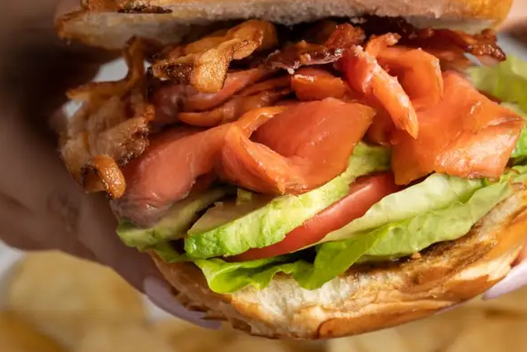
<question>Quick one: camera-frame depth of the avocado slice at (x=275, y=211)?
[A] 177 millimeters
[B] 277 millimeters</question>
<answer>B</answer>
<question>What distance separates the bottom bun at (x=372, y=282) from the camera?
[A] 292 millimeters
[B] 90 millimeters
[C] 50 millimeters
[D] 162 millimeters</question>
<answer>A</answer>
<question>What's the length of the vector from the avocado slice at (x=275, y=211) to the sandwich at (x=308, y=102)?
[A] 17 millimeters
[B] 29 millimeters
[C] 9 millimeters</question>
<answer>B</answer>
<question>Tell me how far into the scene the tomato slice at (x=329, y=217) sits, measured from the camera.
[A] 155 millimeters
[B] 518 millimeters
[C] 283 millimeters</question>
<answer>C</answer>
